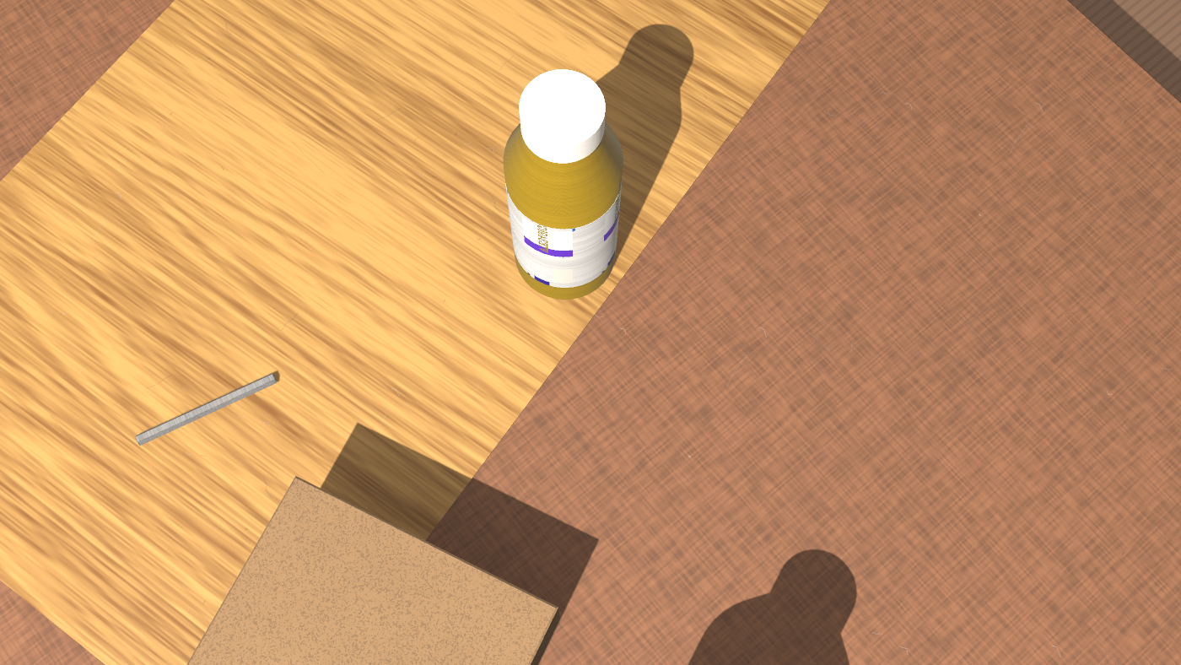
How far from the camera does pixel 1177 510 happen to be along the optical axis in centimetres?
50.3

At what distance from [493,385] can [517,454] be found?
3.2 cm

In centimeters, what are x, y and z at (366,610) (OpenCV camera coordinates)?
(-8.2, 10.2, 43.7)

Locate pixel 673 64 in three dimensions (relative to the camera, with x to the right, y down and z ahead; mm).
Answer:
(40, -128, 568)

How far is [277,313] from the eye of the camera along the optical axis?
525mm

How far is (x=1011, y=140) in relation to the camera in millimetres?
558

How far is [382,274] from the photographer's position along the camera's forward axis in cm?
53.1

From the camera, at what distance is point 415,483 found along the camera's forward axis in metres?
0.50

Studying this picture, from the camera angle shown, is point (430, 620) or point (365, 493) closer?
point (430, 620)

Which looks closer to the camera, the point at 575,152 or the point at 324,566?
the point at 575,152

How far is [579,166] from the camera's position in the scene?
426 mm

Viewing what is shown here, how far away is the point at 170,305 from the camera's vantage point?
52.5cm

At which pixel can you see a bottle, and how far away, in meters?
[563, 186], 0.431 meters

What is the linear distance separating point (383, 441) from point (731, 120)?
21.9 cm

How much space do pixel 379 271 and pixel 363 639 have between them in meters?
0.17

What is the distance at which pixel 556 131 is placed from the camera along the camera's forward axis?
1.343 ft

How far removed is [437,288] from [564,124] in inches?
5.64
